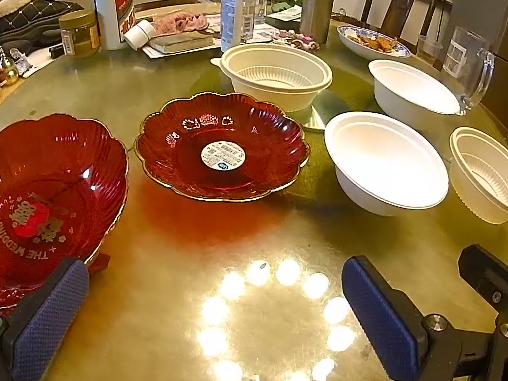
A grasp on the white label at pixel (x=222, y=153) requires a jaw opening of about 4 cm.
